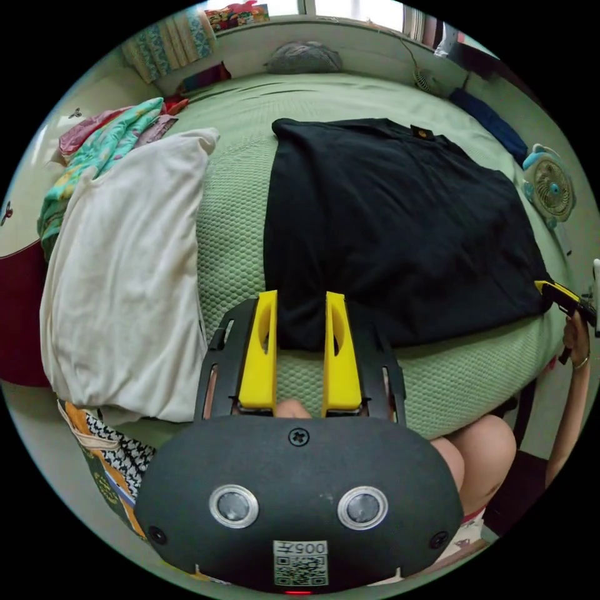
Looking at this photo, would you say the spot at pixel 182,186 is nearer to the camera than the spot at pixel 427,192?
Yes
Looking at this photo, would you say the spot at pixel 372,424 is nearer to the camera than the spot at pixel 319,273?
Yes
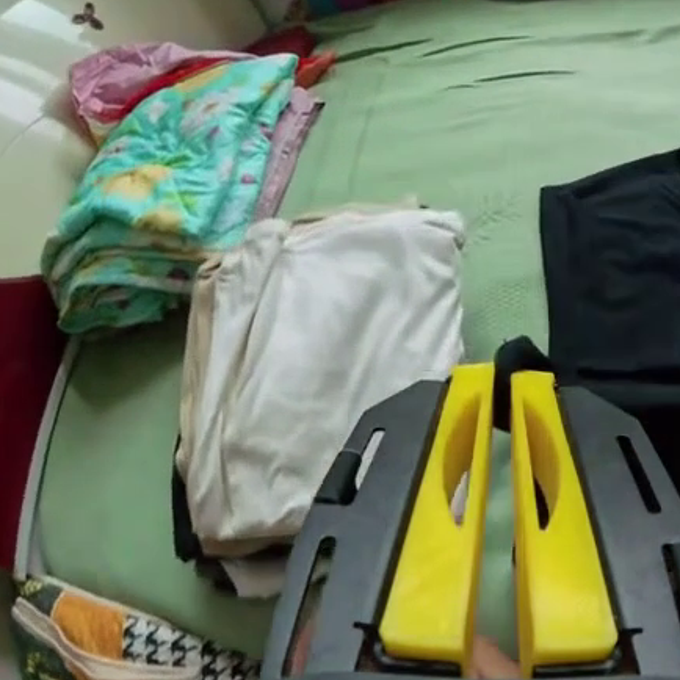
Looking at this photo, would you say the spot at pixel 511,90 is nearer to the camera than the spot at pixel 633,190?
No
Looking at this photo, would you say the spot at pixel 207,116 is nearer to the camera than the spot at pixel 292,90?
Yes
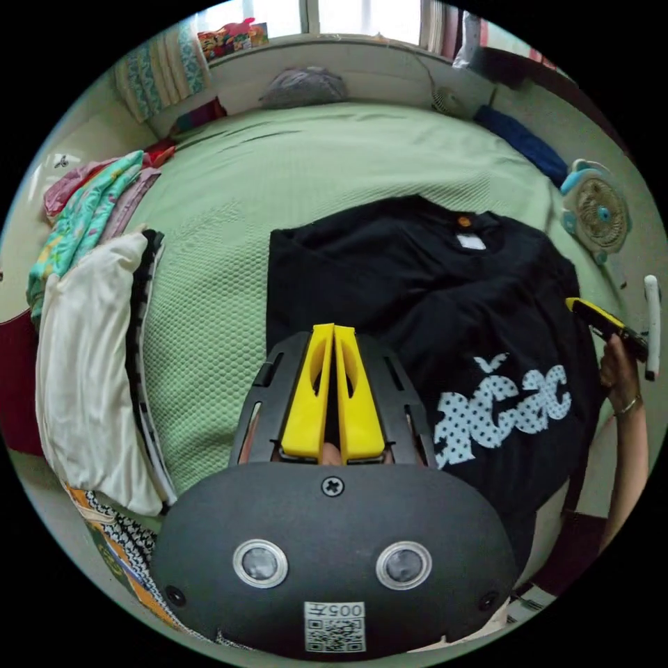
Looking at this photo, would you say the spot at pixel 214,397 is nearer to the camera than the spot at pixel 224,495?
No
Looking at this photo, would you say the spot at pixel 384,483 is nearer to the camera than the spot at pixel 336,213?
Yes
